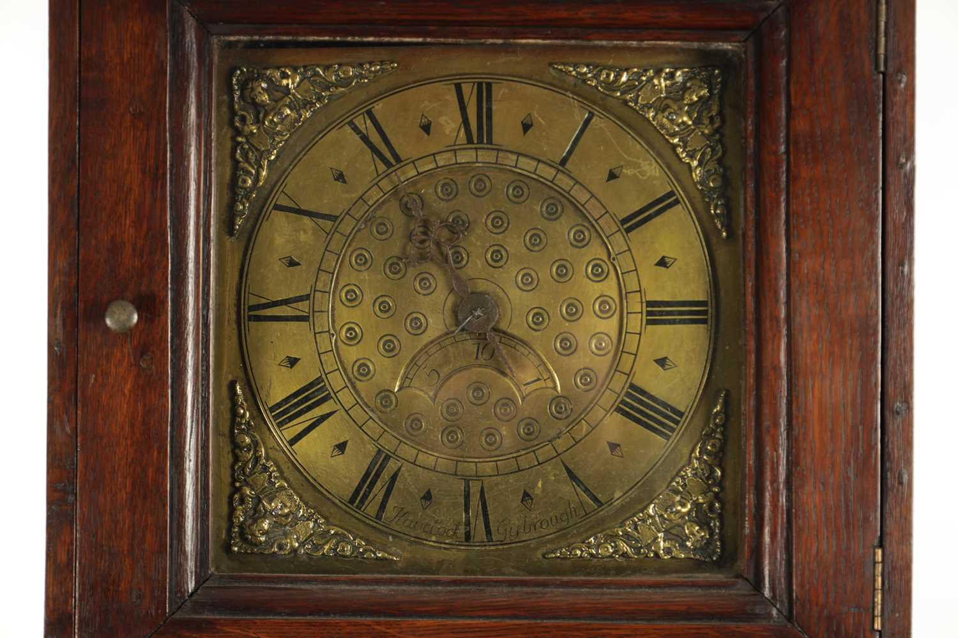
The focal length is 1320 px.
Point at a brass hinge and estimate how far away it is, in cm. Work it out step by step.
Location: (877, 592)
Edge pixels: (877, 547), (877, 630)
Size in the image = 630 - 547 = 83 px
Real size ~ 3.9 cm
Distance from the camera = focal length * real size / size in the image = 1320 * 3.9 / 83 = 62.0 cm
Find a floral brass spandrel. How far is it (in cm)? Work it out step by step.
Location: (672, 511)
Edge pixels: (587, 559), (727, 415)
Size in the image = sqrt((727 - 587)**2 + (559 - 415)**2) = 201 px
Real size ~ 9.7 cm
Distance from the camera = focal length * real size / size in the image = 1320 * 9.7 / 201 = 63.7 cm
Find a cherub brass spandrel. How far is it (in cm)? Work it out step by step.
Location: (280, 506)
Edge pixels: (232, 383), (335, 557)
Size in the image = sqrt((335 - 232)**2 + (557 - 383)**2) = 202 px
Real size ~ 9.9 cm
Distance from the camera = focal length * real size / size in the image = 1320 * 9.9 / 202 = 64.7 cm
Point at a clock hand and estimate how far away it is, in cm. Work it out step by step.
Location: (444, 257)
Edge pixels: (402, 184), (515, 377)
Size in the image = sqrt((515 - 402)**2 + (377 - 184)**2) = 224 px
Real size ~ 11.0 cm
Distance from the camera = focal length * real size / size in the image = 1320 * 11.0 / 224 = 64.8 cm
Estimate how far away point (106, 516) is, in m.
0.623
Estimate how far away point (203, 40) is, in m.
0.637
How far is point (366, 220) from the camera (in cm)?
64.4
